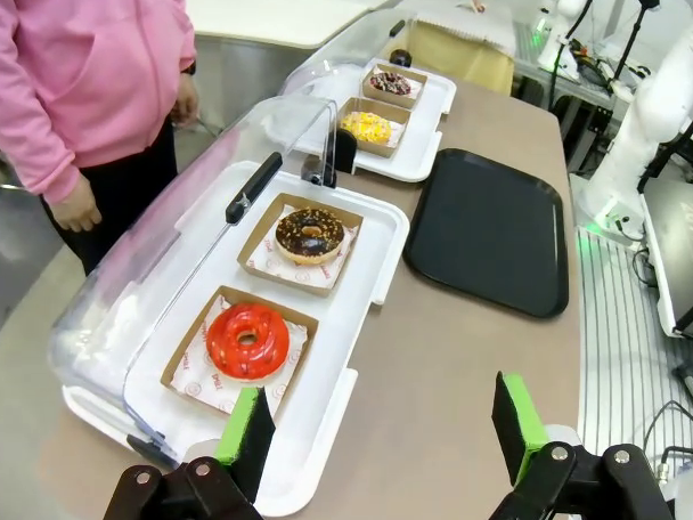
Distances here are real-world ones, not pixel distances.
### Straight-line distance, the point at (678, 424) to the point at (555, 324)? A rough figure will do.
Estimated: 17 inches.

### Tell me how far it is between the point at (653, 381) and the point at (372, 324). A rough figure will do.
Looks like 24 inches.

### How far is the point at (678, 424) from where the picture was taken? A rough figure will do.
23 inches from the camera.

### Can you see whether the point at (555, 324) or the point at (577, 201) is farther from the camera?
The point at (577, 201) is further.

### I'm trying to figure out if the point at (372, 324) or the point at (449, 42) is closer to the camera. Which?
Should be the point at (372, 324).

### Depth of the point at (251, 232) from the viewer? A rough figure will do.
It's 21 inches away.

